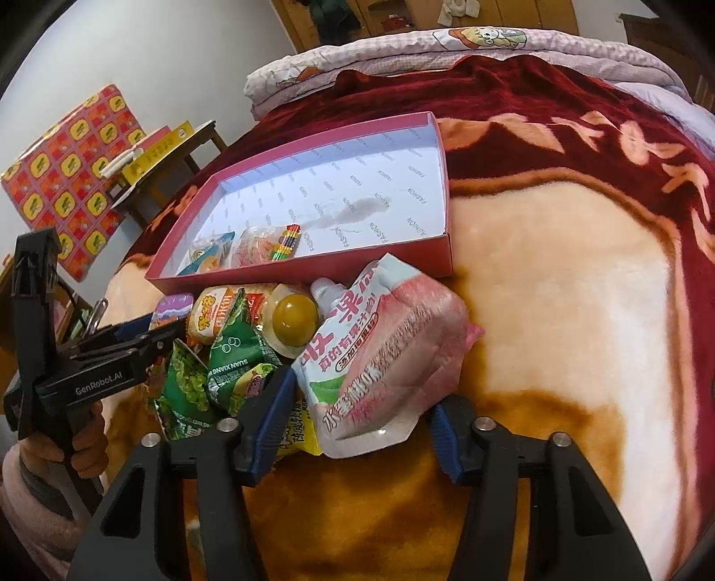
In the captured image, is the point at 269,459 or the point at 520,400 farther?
the point at 520,400

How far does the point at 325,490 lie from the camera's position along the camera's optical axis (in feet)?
0.350

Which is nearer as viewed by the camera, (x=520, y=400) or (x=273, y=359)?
(x=520, y=400)

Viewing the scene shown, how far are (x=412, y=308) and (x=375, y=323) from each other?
17 millimetres

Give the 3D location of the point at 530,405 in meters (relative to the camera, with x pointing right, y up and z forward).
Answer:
(0.076, -0.047, 0.098)

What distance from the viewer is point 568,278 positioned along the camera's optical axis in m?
0.120

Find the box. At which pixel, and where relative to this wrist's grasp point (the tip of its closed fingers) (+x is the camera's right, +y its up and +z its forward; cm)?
(308, 268), offset (-3.0, 5.5, 2.5)

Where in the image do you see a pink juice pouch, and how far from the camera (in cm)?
(389, 348), 8.8 cm

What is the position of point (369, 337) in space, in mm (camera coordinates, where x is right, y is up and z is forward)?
(4, -13, 98)

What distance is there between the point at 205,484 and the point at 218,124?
7.379 ft

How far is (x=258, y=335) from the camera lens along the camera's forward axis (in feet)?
0.426

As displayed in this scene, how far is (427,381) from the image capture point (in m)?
0.085

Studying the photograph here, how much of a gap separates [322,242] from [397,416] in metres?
0.140

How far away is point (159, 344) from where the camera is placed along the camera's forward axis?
14.7 centimetres

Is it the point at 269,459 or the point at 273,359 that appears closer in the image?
the point at 269,459

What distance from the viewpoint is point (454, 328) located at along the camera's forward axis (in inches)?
3.34

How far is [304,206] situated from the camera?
0.228m

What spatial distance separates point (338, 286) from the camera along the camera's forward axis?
0.153 m

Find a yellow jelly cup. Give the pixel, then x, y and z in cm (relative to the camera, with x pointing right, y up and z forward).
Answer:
(292, 319), at (-3.5, -1.0, 14.1)

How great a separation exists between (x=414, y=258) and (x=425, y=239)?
1.5cm
